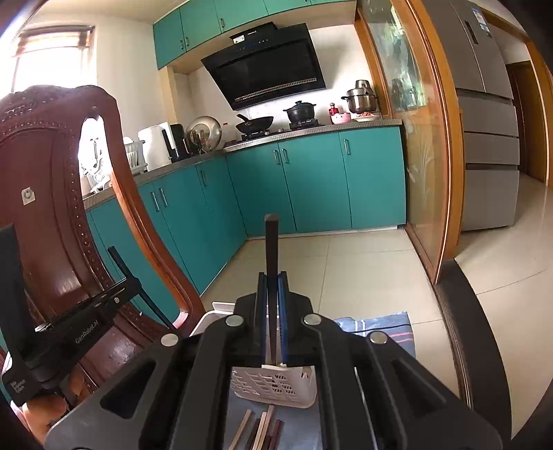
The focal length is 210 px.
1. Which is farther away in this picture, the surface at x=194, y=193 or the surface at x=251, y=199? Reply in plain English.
the surface at x=251, y=199
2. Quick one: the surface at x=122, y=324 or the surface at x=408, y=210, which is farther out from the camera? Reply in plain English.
The more distant is the surface at x=408, y=210.
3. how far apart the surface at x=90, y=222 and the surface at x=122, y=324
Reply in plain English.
About 59.3 cm apart.
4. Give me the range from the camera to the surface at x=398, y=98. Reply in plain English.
101.4 cm, roughly.
